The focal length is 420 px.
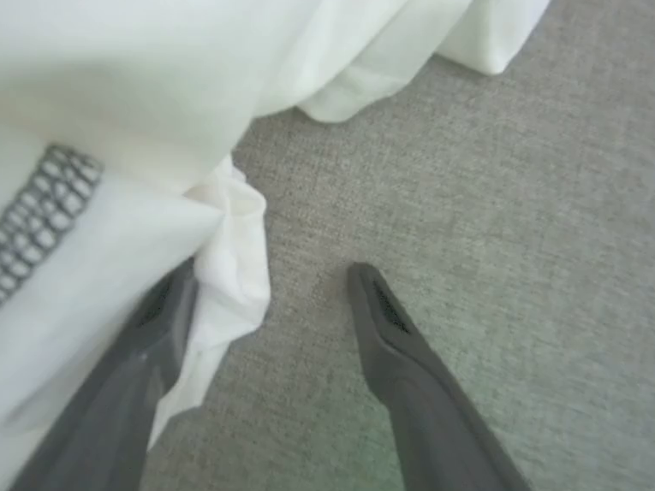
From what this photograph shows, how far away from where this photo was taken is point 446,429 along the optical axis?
0.07m

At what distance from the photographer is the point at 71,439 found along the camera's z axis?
58mm

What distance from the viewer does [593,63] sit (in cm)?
11.9

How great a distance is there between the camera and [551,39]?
4.69 inches

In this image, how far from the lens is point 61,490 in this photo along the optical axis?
0.173 feet

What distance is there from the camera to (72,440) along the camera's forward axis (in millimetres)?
58

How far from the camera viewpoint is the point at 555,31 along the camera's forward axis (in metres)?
0.12

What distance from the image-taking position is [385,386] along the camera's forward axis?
0.09 meters
